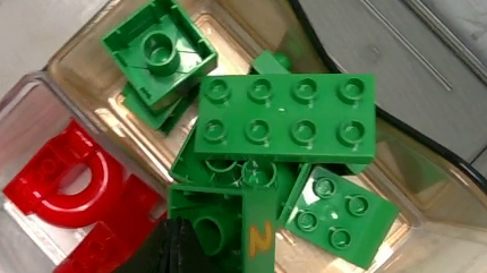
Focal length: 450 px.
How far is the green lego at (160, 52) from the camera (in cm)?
16.2
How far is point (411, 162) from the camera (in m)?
0.172
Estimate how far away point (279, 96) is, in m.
0.162
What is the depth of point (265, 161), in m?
0.166
